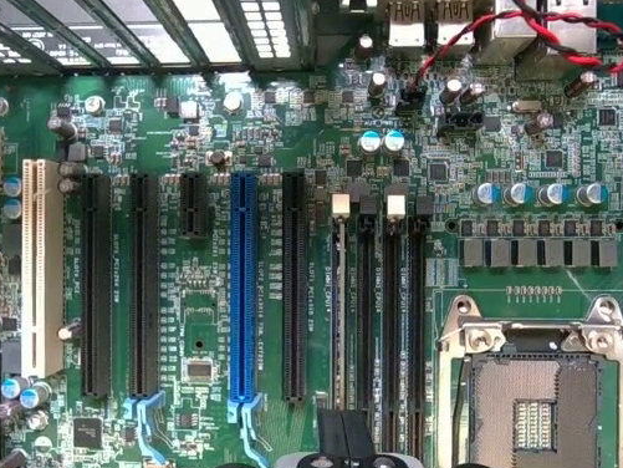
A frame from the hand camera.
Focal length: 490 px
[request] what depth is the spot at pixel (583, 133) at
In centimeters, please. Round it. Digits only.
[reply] 20
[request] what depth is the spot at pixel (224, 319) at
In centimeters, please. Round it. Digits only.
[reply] 20
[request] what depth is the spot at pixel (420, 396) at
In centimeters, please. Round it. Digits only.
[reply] 19
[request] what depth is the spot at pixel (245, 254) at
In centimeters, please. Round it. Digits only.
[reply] 19
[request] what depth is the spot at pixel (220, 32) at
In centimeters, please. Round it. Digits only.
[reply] 17
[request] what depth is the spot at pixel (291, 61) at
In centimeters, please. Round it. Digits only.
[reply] 19
